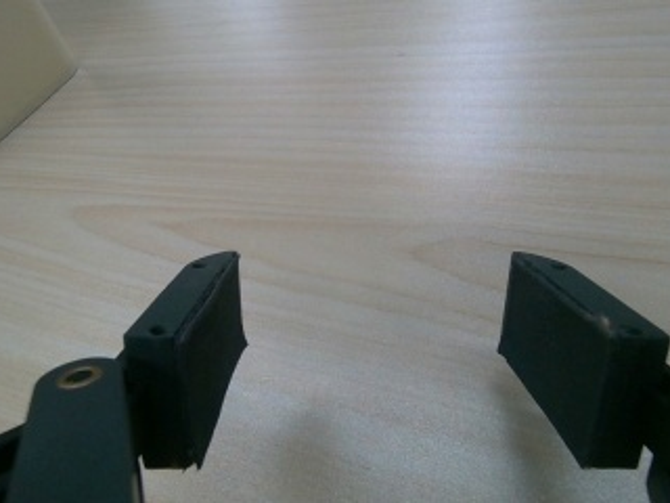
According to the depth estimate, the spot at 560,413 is eight centimetres from the camera.
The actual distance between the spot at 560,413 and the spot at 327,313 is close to seven centimetres.
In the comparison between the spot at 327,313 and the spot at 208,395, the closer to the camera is the spot at 208,395.
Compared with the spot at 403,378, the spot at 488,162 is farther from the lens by four centimetres.
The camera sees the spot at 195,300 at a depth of seven centimetres.
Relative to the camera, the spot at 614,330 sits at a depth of seven centimetres.
